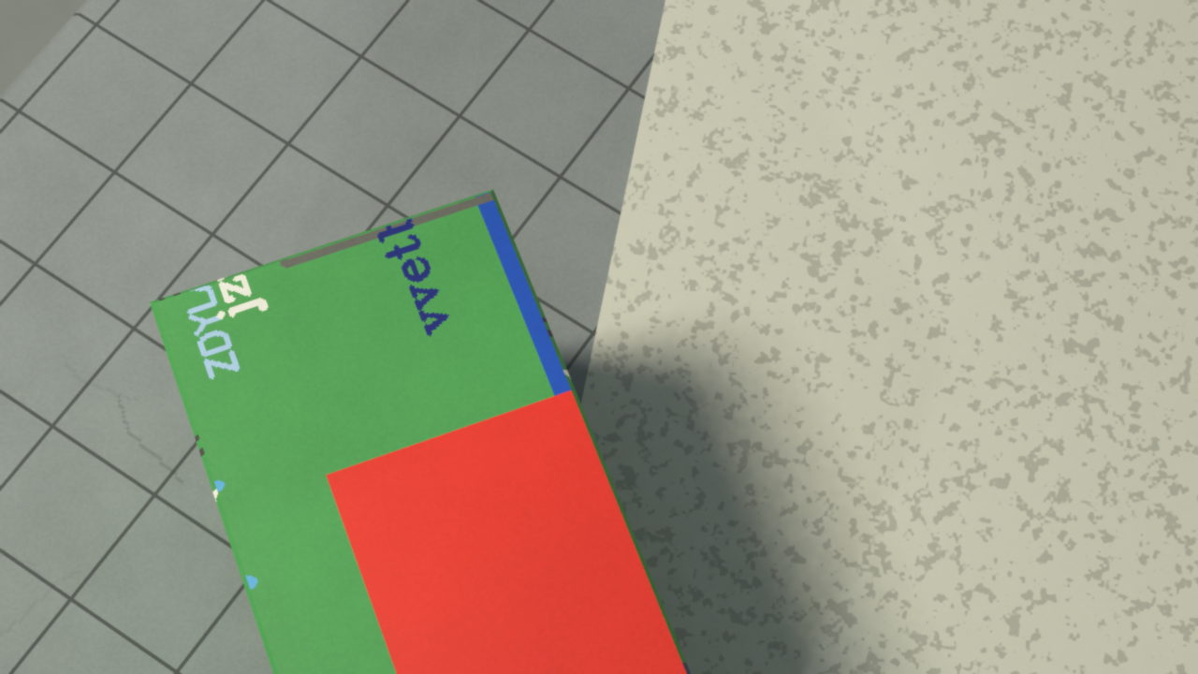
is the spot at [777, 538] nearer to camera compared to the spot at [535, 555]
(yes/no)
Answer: no
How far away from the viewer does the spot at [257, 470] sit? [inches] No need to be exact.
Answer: 16
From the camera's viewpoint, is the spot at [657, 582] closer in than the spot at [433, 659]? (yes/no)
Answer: no
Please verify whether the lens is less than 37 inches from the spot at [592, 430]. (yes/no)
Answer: yes
